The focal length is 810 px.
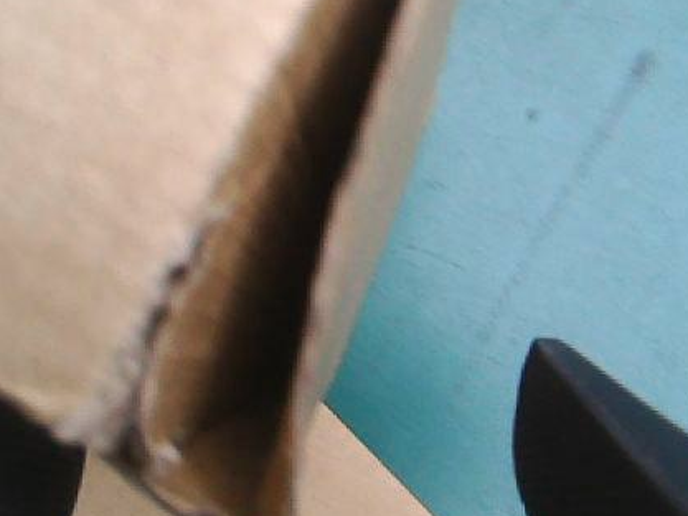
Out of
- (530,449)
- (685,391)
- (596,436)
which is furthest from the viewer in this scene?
(685,391)

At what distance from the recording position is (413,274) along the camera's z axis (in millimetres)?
258

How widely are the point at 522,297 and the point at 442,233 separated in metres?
0.03

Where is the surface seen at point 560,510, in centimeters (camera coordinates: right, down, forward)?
(2.7, 3.2, 11.0)

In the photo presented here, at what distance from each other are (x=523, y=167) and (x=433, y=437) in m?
0.09

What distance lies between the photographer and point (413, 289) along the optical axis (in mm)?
257

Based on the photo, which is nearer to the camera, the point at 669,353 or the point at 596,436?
the point at 596,436

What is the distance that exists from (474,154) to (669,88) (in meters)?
0.06

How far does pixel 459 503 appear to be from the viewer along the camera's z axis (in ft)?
0.82

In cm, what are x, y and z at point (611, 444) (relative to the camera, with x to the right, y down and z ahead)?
(2.9, 2.0, 9.4)

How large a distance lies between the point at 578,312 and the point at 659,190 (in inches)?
1.80

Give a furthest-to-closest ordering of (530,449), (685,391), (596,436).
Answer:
(685,391), (530,449), (596,436)

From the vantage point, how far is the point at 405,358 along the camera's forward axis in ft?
0.84

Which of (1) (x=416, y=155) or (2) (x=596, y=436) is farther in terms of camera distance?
(1) (x=416, y=155)

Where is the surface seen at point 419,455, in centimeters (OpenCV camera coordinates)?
(2.2, 5.9, 25.3)

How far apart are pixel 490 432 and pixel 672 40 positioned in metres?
0.14

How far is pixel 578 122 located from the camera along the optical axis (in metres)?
0.26

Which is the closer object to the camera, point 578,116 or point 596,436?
point 596,436

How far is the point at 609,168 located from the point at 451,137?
0.05 m

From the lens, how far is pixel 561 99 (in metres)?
0.26

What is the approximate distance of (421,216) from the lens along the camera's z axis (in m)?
0.26

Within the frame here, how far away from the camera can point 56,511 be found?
111mm

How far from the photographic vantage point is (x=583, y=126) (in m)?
0.26
